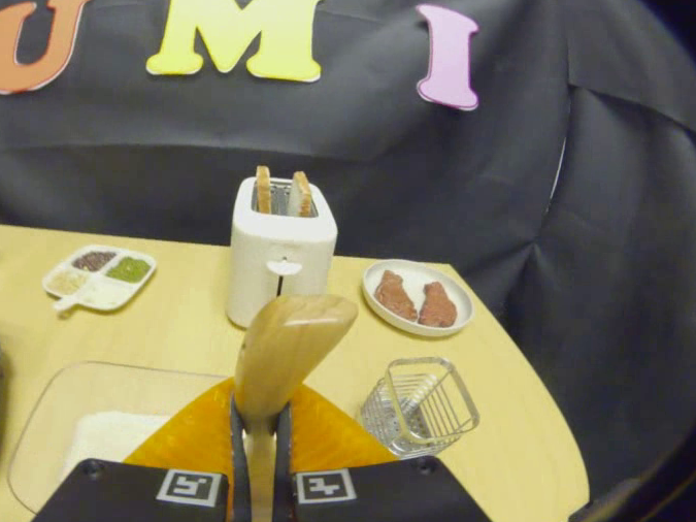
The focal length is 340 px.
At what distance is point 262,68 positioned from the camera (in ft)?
1.752

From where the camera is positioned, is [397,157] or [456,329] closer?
[456,329]

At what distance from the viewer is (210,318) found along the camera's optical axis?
396 mm

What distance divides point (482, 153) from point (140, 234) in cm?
84.0

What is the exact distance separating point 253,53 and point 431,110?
1.338 ft

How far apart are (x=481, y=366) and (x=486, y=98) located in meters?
0.684

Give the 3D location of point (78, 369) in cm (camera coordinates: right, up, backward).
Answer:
(-27.9, -14.3, -25.0)

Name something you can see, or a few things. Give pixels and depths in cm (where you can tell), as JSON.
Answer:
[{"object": "wooden spoon", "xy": [292, 350], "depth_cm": 9.2}, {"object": "clear rice tray", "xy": [69, 399]}, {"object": "table", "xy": [512, 461]}]

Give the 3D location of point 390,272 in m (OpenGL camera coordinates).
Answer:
(0.077, -0.024, -0.591)

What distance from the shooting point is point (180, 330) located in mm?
360

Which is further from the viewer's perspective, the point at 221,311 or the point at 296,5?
the point at 296,5

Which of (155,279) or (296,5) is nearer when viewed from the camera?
(155,279)

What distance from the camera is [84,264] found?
388 millimetres

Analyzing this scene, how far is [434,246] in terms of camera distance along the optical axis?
834 millimetres

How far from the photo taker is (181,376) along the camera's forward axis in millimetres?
300

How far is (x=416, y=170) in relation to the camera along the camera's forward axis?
721 mm

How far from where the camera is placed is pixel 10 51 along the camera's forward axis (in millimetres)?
261

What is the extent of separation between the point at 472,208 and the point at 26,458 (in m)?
0.976
